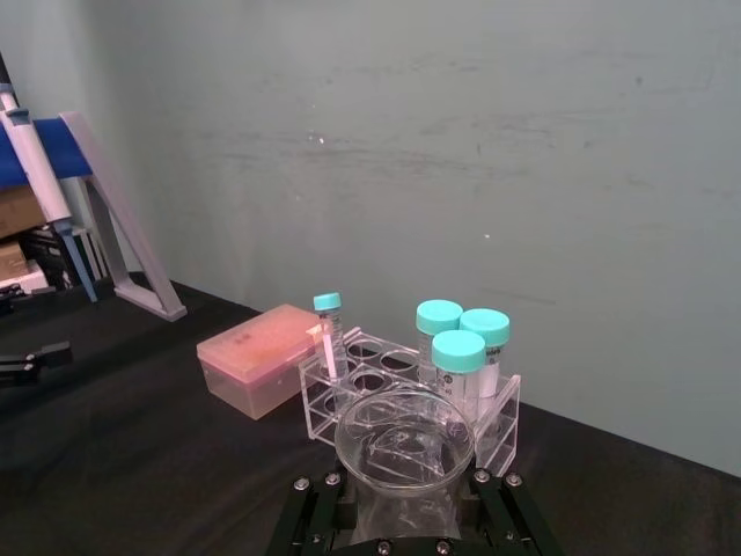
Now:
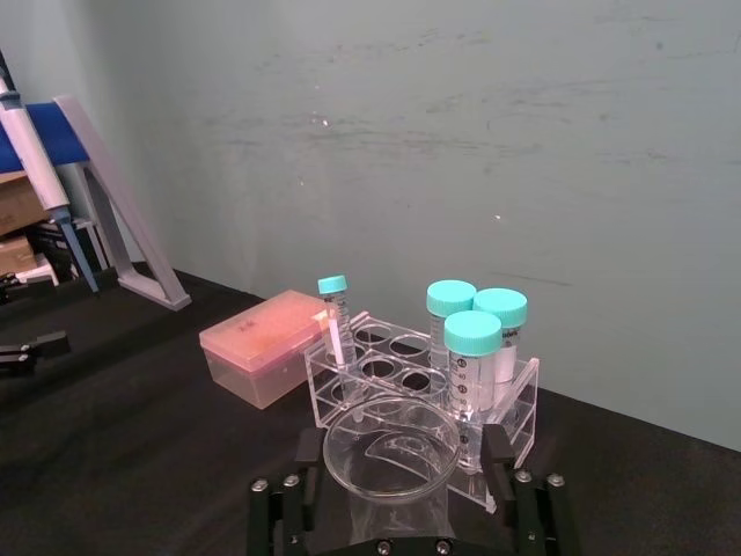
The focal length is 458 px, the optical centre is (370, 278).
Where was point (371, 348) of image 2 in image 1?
[362, 362]
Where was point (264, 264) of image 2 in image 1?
[258, 276]
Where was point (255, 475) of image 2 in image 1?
[249, 483]
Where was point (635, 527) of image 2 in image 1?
[607, 535]
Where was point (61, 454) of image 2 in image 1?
[60, 461]
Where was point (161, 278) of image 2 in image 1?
[158, 289]
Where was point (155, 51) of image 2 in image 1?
[156, 65]
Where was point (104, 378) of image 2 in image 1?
[102, 387]
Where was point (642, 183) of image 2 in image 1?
[623, 208]
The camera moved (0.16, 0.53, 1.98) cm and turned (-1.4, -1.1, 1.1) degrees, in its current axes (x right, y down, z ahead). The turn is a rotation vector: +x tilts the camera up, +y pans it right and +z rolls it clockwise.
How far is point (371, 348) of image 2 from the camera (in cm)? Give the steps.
In image 1: (362, 362)
Lens distortion: small
Without the rotation = (362, 362) rotated by (1.4, 1.1, -1.1) degrees = (372, 351)
Shift in y = 351 - 348 = 3 px, too small to triangulate
Depth by eye ~ 38.1 cm
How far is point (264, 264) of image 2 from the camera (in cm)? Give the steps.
In image 1: (258, 276)
Lens distortion: small
Without the rotation = (258, 276) rotated by (1.4, 1.1, -1.1) degrees = (267, 267)
Shift in x = 267 - 264 = 3 px, too small to triangulate
Depth by eye ~ 108.9 cm
